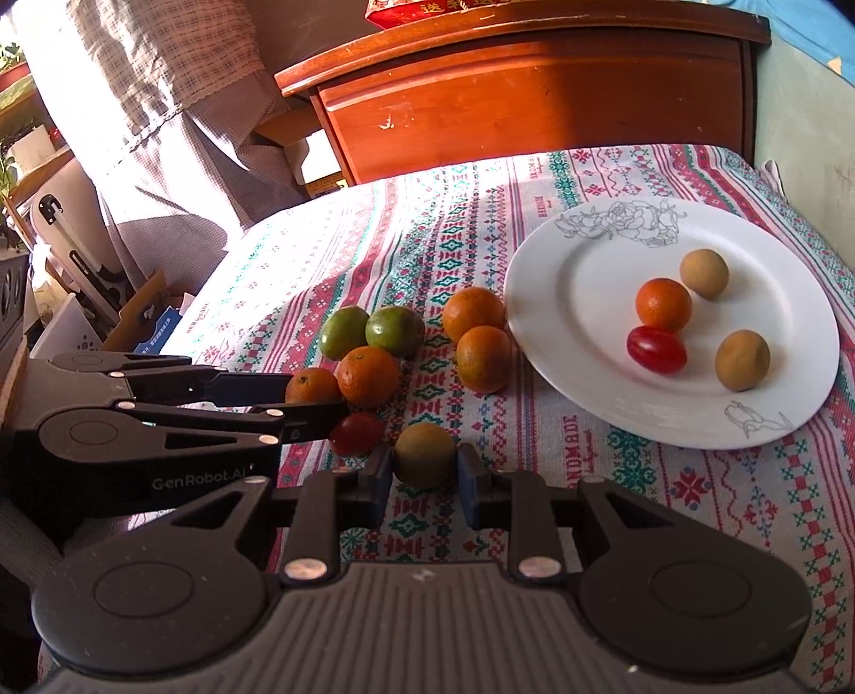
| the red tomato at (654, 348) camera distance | 0.156 m |
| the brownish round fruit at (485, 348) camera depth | 0.178 m |
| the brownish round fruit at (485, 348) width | 0.025 m |
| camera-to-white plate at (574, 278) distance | 0.222 m |
